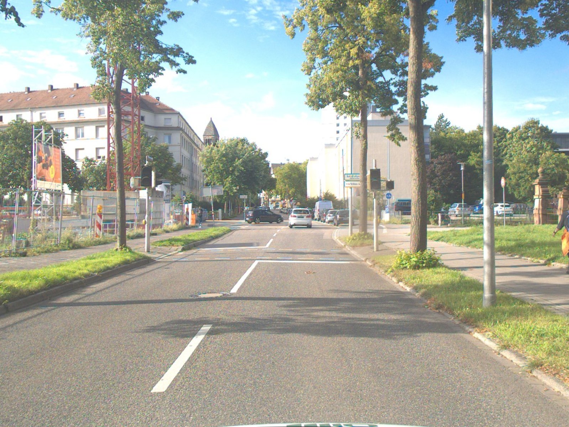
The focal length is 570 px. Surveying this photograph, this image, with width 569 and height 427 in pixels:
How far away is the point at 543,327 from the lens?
709 centimetres

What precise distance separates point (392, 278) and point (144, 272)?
22.4ft

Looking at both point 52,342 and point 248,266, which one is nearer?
point 52,342

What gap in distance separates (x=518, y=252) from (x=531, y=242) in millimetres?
2487

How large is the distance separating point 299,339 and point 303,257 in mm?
13380

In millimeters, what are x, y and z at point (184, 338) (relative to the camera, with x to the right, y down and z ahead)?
(-1250, 1487, 7222)

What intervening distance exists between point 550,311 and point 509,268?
6.32 metres

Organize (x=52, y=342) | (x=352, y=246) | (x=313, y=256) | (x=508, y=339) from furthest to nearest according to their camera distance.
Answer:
1. (x=352, y=246)
2. (x=313, y=256)
3. (x=52, y=342)
4. (x=508, y=339)

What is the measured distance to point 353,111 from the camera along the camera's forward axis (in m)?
24.8

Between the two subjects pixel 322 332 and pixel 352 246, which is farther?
pixel 352 246

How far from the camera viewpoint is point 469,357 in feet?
20.5

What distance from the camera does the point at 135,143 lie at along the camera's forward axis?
5355 cm

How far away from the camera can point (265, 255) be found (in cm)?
2117

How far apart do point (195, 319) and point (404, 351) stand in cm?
331

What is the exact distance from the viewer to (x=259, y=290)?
1151 cm

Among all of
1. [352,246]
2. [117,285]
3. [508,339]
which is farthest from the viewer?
[352,246]

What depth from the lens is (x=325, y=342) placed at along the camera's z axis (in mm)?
6985

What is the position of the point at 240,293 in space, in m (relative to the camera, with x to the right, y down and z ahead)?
(-0.86, 1.46, 11.15)

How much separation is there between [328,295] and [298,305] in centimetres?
141

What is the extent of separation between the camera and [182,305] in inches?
386

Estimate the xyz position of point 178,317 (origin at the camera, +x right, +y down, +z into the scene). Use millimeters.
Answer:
(-1595, 1491, 8740)

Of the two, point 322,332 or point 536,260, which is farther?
point 536,260

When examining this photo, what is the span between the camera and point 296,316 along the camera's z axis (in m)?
8.71
